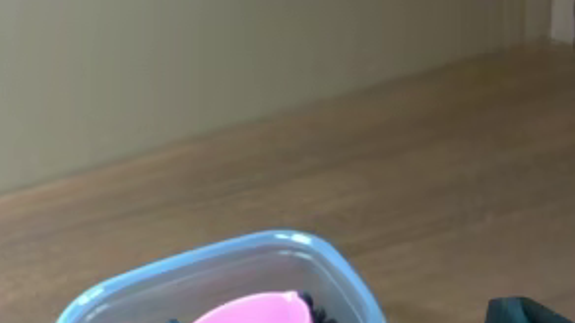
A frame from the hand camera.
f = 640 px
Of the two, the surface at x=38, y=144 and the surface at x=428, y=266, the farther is the surface at x=38, y=144.
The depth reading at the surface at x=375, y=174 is 563 mm.
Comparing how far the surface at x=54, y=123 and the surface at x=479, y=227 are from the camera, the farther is the surface at x=54, y=123.
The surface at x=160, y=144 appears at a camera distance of 658 mm.
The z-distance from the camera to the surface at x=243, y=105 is 673 mm.
